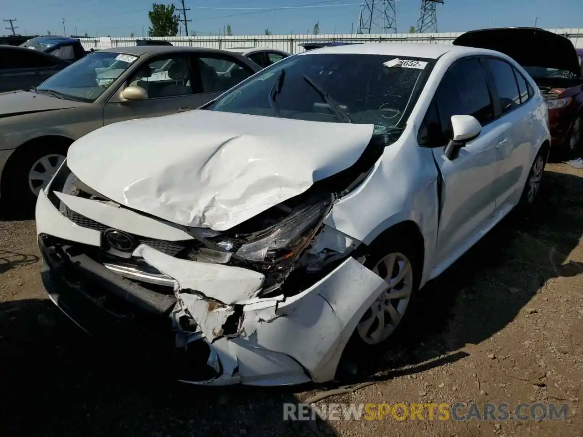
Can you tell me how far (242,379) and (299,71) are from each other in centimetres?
231

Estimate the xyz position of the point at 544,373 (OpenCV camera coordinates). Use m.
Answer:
(1.44, 0.88, 2.61)

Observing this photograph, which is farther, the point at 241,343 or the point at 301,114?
the point at 301,114

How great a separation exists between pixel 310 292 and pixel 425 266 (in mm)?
1067

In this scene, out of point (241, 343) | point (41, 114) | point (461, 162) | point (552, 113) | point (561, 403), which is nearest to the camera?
point (241, 343)

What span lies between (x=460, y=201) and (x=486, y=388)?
1141mm

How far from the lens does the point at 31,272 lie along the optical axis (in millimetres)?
3398

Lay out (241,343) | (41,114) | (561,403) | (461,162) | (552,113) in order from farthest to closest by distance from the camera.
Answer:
(552,113), (41,114), (461,162), (561,403), (241,343)

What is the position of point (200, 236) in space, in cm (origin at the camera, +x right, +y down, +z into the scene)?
(-41, 8, 208)

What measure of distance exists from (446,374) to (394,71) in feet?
6.35

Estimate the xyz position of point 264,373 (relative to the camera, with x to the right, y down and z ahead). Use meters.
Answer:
(-0.12, 0.69, 2.06)

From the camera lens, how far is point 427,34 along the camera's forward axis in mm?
21109

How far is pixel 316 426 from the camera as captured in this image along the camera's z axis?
2166 mm

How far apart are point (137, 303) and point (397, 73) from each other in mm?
2189

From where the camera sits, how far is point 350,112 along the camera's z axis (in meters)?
2.97

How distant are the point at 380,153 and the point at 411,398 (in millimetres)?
1285

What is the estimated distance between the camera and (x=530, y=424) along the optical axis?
2275mm

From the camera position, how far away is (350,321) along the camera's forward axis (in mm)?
2092

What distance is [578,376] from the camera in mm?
2598

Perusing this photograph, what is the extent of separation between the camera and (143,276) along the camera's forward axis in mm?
2166

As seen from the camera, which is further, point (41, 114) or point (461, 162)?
point (41, 114)

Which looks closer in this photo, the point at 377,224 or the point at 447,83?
the point at 377,224

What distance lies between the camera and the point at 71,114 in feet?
15.0
